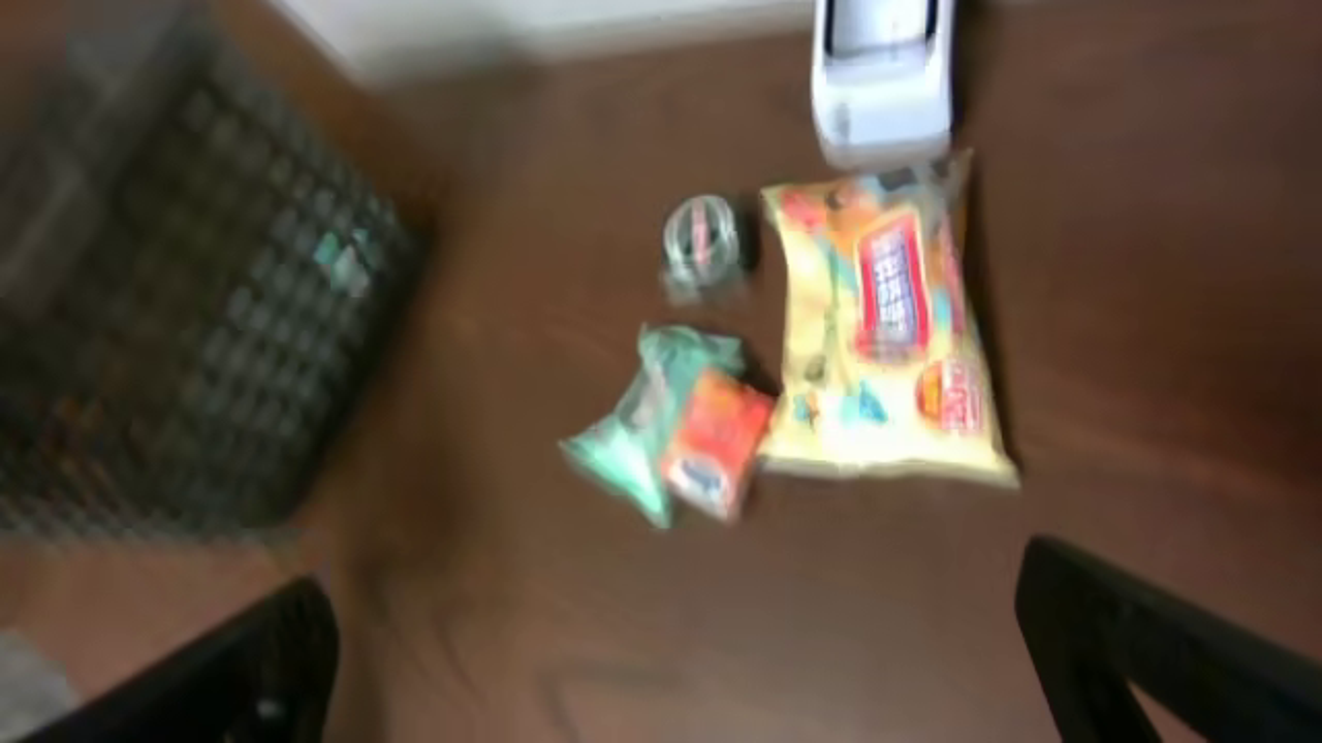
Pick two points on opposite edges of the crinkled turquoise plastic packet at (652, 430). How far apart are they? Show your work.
True span ≈ 12.4 cm
Opposite edges: (612, 489), (719, 337)
Span in pixels = √((719 − 612)² + (489 − 337)²) = 186 px
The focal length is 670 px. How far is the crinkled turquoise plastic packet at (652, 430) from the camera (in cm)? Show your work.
Distance = focal length × true span / span in pixels = 670 × 12.4 / 186 = 44.7 cm
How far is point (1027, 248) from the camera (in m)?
0.401
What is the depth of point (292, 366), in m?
0.566
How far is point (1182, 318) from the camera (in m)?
0.350
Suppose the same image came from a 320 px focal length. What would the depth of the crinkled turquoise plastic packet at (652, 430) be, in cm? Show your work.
Distance = focal length × true span / span in pixels = 320 × 12.4 / 186 = 21.3 cm
